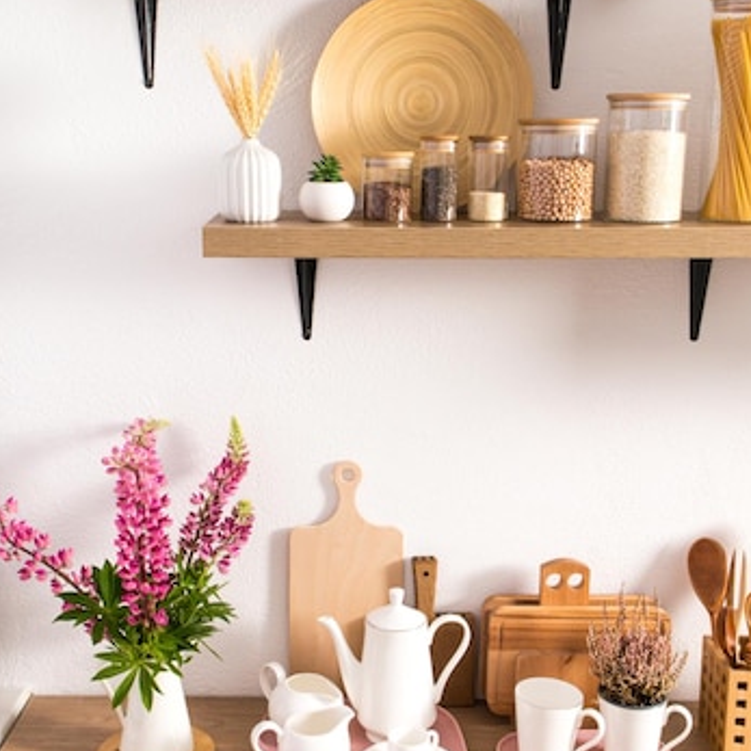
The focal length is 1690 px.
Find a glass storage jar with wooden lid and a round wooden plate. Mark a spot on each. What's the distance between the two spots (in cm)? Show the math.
Glass storage jar with wooden lid: pixel (646, 156), depth ~ 192.4 cm
Round wooden plate: pixel (418, 76), depth ~ 205.9 cm
Offset in the image plane ~ 27.8 cm
Depth offset = 205.9 - 192.4 = 13.5 cm
Distance = sqrt(offset in the image plane**2 + depth offset**2) = sqrt(27.8**2 + 13.5**2) = 30.9 cm
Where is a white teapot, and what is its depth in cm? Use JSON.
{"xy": [394, 667], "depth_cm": 201.5}
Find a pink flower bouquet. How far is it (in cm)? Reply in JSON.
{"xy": [143, 565], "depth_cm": 197.3}
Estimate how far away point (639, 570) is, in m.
2.183
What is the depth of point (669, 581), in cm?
218.6
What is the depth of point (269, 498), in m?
2.171
